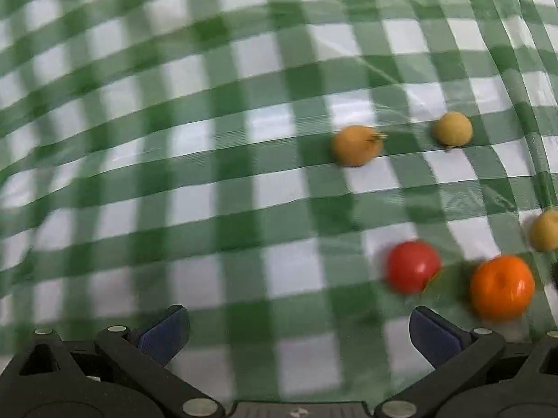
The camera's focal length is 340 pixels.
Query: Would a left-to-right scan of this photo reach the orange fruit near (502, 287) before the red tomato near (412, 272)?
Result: no
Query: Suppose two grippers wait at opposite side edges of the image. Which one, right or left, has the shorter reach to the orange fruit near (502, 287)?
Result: right
